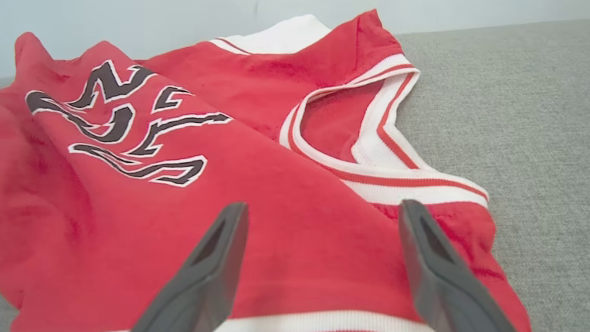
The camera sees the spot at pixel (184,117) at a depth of 8.5 in.
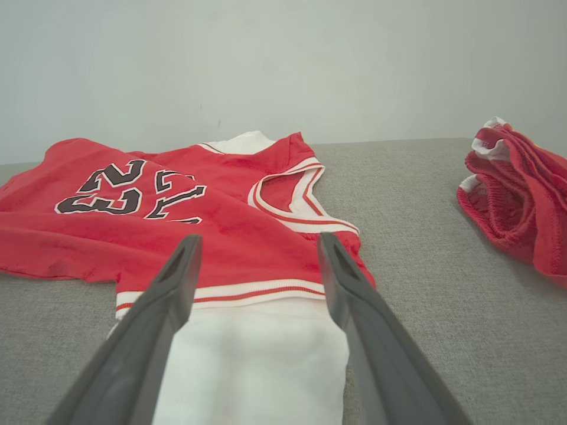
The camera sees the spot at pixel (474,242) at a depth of 9.2 in.
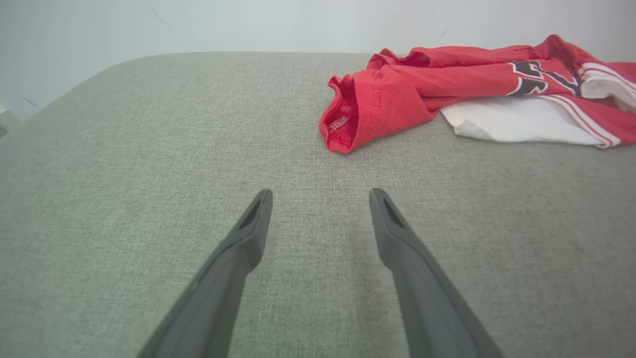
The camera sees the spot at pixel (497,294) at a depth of 4.6 in.
